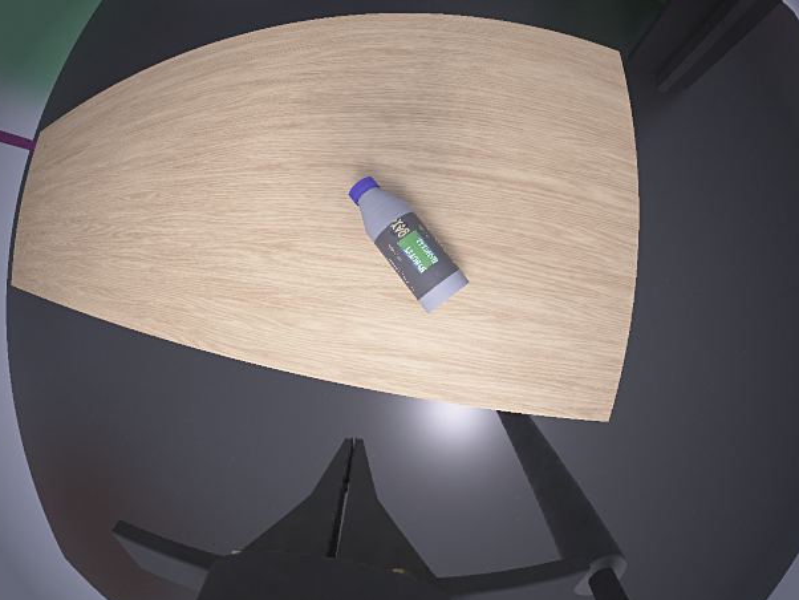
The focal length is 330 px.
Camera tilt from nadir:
7°
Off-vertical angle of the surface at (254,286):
90°
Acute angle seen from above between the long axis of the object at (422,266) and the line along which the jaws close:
53°
